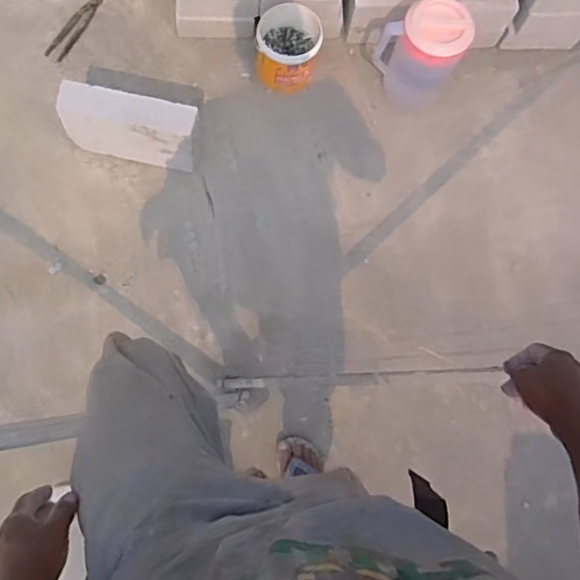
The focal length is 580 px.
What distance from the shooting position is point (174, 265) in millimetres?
1409

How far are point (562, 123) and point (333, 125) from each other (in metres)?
0.624

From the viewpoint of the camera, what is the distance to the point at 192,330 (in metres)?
1.381

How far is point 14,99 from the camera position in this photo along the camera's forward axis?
144.8 cm

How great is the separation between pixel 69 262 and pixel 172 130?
41.7 centimetres

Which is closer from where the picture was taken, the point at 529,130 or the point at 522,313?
the point at 522,313

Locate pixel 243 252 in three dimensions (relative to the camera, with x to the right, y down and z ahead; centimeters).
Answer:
(-11.5, -9.1, 141.9)

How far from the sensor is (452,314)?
4.749 feet

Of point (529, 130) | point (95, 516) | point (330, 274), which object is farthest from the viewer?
point (529, 130)

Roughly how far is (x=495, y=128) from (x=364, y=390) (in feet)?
2.578

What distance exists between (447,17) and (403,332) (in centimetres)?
71.8

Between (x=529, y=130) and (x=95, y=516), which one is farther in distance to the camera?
(x=529, y=130)

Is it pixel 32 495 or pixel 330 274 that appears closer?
pixel 32 495

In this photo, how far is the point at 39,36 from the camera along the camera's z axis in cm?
151.3

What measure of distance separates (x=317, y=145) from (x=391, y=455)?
0.777 meters

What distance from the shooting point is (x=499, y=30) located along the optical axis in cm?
155.4

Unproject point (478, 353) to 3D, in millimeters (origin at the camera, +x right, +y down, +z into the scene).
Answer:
(440, 148, 1407)

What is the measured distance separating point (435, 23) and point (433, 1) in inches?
1.84

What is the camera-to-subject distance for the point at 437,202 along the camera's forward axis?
1.513 metres

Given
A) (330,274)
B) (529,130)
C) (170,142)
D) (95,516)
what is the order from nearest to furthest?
(95,516) → (170,142) → (330,274) → (529,130)

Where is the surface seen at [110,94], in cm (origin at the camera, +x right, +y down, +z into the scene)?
(-38.9, -42.4, 123.2)

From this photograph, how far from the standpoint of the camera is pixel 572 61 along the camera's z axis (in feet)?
5.358

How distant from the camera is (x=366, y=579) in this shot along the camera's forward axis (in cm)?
38.7
